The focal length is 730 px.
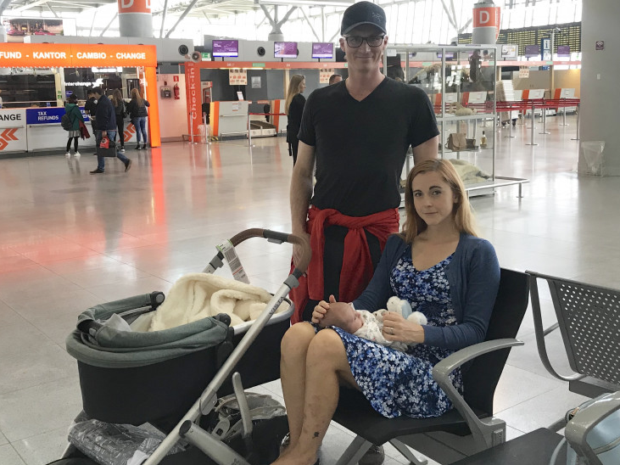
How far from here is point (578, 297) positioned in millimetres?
2425

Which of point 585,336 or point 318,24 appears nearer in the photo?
point 585,336

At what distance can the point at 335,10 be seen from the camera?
4781 cm

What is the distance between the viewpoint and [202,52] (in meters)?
22.3

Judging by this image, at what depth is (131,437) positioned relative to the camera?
7.54ft

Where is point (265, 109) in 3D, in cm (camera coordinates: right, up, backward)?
(-136, 381, -2241)

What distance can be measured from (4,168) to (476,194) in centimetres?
1020

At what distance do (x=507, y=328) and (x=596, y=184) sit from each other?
8663 millimetres

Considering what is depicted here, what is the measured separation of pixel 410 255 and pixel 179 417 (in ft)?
3.12

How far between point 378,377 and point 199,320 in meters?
0.58

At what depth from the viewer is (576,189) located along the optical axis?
9.84 metres

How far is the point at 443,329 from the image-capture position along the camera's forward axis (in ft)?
7.52

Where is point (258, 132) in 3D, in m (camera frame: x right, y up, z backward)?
(-1.62, 3.13, -22.81)

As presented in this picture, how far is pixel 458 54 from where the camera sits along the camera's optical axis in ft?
29.9

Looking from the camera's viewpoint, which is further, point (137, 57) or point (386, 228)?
point (137, 57)

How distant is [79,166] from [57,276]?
9.64m

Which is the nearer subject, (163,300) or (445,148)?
(163,300)

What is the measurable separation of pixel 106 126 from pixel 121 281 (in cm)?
917

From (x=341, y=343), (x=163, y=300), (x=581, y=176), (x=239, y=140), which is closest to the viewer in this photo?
(x=341, y=343)

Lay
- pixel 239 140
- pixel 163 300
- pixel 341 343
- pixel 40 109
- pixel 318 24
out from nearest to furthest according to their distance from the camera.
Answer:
pixel 341 343 → pixel 163 300 → pixel 40 109 → pixel 239 140 → pixel 318 24

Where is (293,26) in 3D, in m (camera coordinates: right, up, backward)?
(-1.24, 15.96, -56.06)

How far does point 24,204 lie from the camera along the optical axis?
9.95 m

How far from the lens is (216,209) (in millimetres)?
9088
